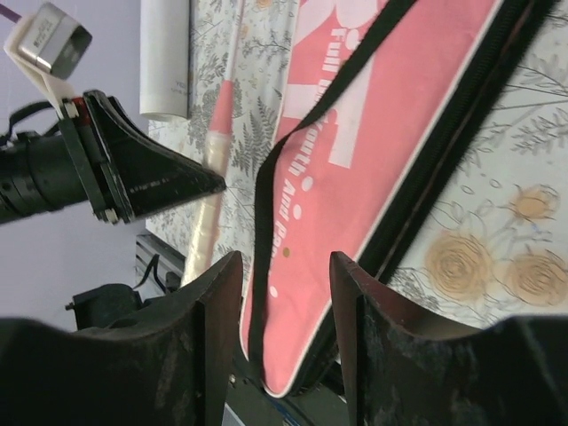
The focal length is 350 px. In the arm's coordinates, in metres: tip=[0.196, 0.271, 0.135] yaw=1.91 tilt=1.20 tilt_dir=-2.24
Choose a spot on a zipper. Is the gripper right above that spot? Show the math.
Zipper: pixel (513, 28)
Going straight down, the gripper lands at: (436, 249)
Gap right in the image ≈ 0.053 m
Gap up in the image ≈ 0.112 m
Image right, in the arm's axes = (cos(yaw), sin(yaw)) = (cos(1.91), sin(1.91)) = (-0.333, 0.943)
Image up, in the arm's axes = (-sin(yaw), cos(yaw)) = (-0.943, -0.333)
Move = gap right × image right + gap up × image up = 0.053 × (-0.333, 0.943) + 0.112 × (-0.943, -0.333) = (-0.123, 0.013) m
Goal = tip + move = (0.196, 0.271) + (-0.123, 0.013) = (0.073, 0.284) m
Distance to move = √((-0.123)² + 0.013²) = 0.124 m
Lined up (within 0.02 m)? 0.124 ≥ 0.02, so no
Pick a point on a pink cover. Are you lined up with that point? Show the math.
Pink cover: pixel (342, 166)
Going straight down, the gripper lands at: (436, 249)
Gap right in the image ≈ -0.049 m
Gap up in the image ≈ 0.057 m
Image right, in the arm's axes = (cos(yaw), sin(yaw)) = (cos(1.91), sin(1.91)) = (-0.333, 0.943)
Image up, in the arm's axes = (-sin(yaw), cos(yaw)) = (-0.943, -0.333)
Move = gap right × image right + gap up × image up = -0.049 × (-0.333, 0.943) + 0.057 × (-0.943, -0.333) = (-0.037, -0.065) m
Goal = tip + move = (0.196, 0.271) + (-0.037, -0.065) = (0.159, 0.206) m
Distance to move = √((-0.037)² + (-0.065)²) = 0.075 m
Lined up (within 0.02 m)? 0.075 ≥ 0.02, so no
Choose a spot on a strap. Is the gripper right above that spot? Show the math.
Strap: pixel (328, 99)
Going straight down, the gripper lands at: (436, 249)
Gap right in the image ≈ -0.063 m
Gap up in the image ≈ 0.108 m
Image right, in the arm's axes = (cos(yaw), sin(yaw)) = (cos(1.91), sin(1.91)) = (-0.333, 0.943)
Image up, in the arm's axes = (-sin(yaw), cos(yaw)) = (-0.943, -0.333)
Move = gap right × image right + gap up × image up = -0.063 × (-0.333, 0.943) + 0.108 × (-0.943, -0.333) = (-0.081, -0.095) m
Goal = tip + move = (0.196, 0.271) + (-0.081, -0.095) = (0.115, 0.176) m
Distance to move = √((-0.081)² + (-0.095)²) = 0.125 m
Lined up (within 0.02 m)? 0.125 ≥ 0.02, so no
